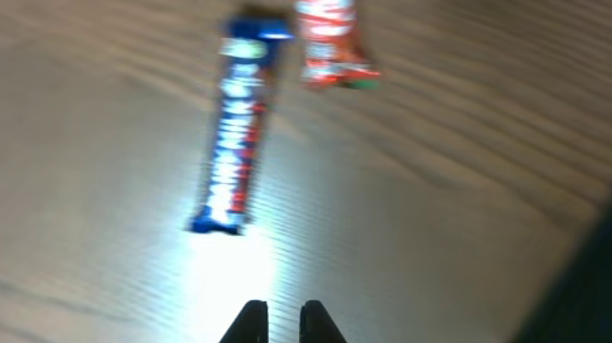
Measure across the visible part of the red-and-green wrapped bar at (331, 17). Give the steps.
True span ≈ 3.7 cm
Endpoints: (298, 22), (357, 14)
Span in pixels = √((357 - 298)² + (22 - 14)²) = 60 px
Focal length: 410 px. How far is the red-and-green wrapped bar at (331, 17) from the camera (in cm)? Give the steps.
Distance = focal length × true span / span in pixels = 410 × 3.7 / 60 = 25.3 cm
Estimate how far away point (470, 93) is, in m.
0.254
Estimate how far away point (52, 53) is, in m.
0.287
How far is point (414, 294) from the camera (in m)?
0.290
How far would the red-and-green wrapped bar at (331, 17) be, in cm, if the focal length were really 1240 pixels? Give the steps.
Distance = focal length × true span / span in pixels = 1240 × 3.7 / 60 = 76.5 cm
